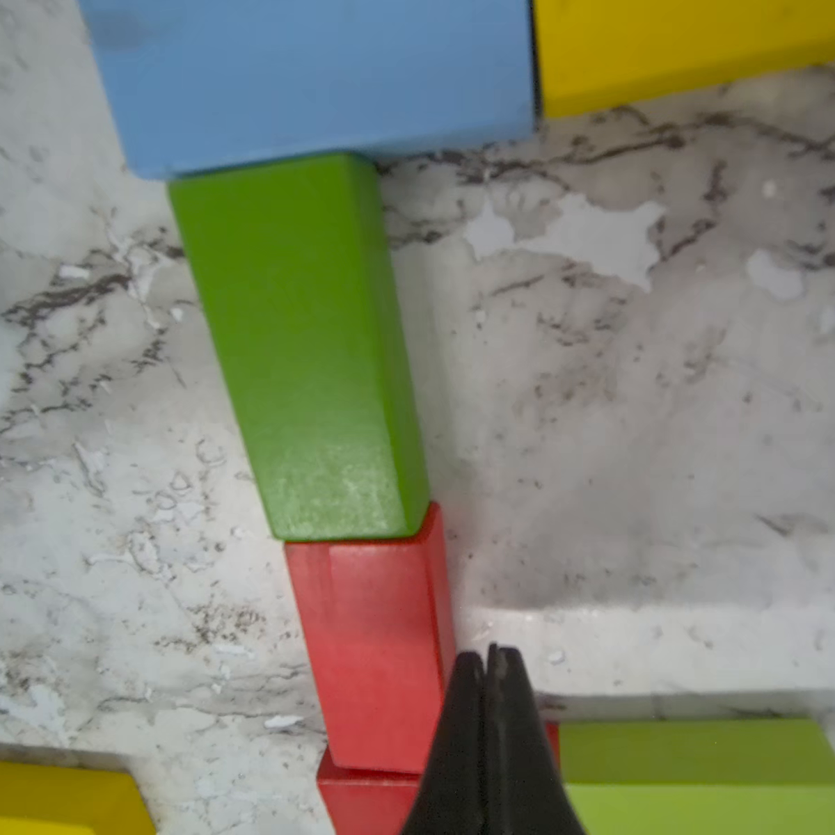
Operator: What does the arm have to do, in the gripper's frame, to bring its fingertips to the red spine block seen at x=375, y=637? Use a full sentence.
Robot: The move that takes the tool tip to the red spine block seen at x=375, y=637, in its own frame, is 2.1cm to the left, 0.7cm up and 0.4cm forward.
